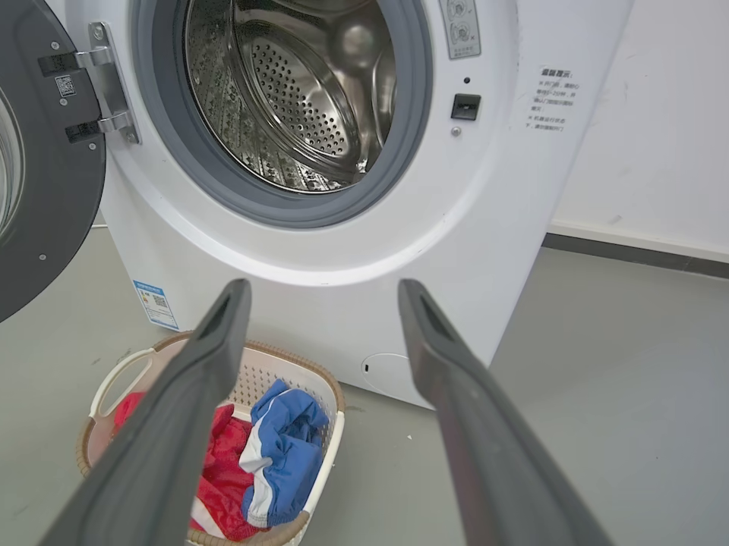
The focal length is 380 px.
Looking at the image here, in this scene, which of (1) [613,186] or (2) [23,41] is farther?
(1) [613,186]

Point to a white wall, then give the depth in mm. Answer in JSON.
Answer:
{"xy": [684, 114], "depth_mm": 785}

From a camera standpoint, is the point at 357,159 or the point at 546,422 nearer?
the point at 546,422

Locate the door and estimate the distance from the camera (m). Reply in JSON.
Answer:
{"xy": [61, 189], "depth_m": 0.396}

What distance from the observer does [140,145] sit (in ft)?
1.532

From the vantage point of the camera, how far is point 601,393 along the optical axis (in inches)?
27.43

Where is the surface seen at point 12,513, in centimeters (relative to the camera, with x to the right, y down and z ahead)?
(-48.9, 33.9, 45.2)

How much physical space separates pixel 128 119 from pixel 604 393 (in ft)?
2.817

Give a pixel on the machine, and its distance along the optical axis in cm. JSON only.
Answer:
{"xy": [442, 227], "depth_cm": 41.8}

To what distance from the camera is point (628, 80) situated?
0.771 metres

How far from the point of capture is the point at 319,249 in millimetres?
489

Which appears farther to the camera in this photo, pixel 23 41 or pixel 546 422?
pixel 546 422

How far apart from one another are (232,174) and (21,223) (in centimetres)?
25.3

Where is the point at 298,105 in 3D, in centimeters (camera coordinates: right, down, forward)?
(-13.6, -34.3, 75.4)

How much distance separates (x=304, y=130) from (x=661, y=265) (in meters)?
0.910

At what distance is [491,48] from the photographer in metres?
0.314

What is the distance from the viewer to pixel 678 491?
57.5cm

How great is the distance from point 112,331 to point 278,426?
50.0 centimetres

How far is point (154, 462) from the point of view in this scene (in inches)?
2.38

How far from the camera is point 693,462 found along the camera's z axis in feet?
1.997
